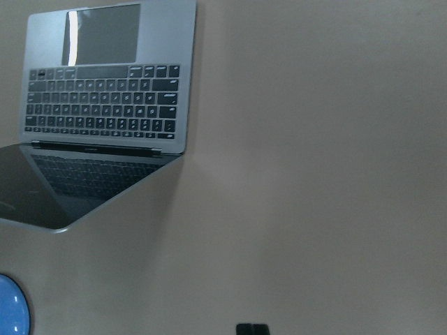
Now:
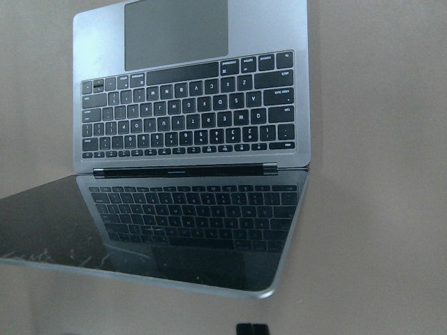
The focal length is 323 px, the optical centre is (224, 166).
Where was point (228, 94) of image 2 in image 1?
[132, 92]
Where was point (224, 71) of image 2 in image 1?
[131, 74]
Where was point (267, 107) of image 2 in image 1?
[158, 106]
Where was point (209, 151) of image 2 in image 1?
[115, 134]
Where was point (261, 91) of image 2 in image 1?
[155, 92]
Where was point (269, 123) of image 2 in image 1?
[159, 118]
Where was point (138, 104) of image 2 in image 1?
[68, 92]
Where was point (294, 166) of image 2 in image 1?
[172, 152]
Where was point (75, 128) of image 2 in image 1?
[21, 107]
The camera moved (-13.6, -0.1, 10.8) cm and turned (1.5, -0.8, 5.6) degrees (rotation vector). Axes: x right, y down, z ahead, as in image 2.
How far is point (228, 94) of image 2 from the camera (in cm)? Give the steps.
Same point in image 1: (132, 92)
Lens distortion: small
Without the rotation = (132, 92) rotated by (-1.5, 0.8, -5.6) degrees = (131, 110)
Disparity in x = 131 - 228 = -97 px
Pixels from centre = 131 - 224 = -93 px
Depth = (focal length × move right - pixels from centre × move ahead) / disparity = (323 × (-13.6) - (-93) × 10.8) / (-97) = (-4392.8 - (-1004.4)) / (-97) = -3388.4 / (-97) = 34.9 cm
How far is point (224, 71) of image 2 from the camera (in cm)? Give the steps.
Same point in image 1: (131, 74)
Lens distortion: small
Without the rotation = (131, 74) rotated by (-1.5, 0.8, -5.6) degrees = (128, 93)
Disparity in x = 128 - 224 = -96 px
Pixels from centre = 128 - 224 = -96 px
Depth = (focal length × move right - pixels from centre × move ahead) / disparity = (323 × (-13.6) - (-96) × 10.8) / (-96) = (-4392.8 - (-1036.8)) / (-96) = -3356 / (-96) = 35.0 cm
